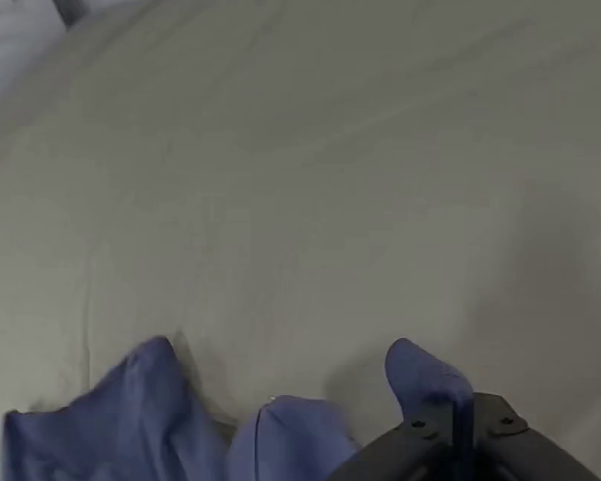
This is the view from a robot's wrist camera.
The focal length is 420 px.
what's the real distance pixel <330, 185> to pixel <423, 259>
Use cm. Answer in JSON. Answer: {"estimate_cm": 11}
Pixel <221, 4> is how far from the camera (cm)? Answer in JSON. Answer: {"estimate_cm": 75}
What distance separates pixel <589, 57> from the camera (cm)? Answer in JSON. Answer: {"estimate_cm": 35}
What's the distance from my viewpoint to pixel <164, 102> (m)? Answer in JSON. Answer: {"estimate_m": 0.55}
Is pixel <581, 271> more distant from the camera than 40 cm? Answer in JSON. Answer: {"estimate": false}
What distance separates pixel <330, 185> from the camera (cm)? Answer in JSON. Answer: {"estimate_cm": 35}
